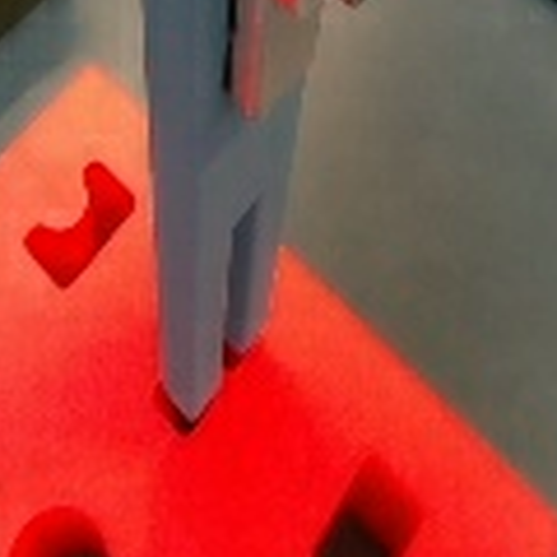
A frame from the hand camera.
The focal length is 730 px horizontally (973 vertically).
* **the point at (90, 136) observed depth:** 29.8 centimeters
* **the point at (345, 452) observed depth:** 26.0 centimeters
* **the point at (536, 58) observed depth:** 40.0 centimeters
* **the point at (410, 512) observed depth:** 26.2 centimeters
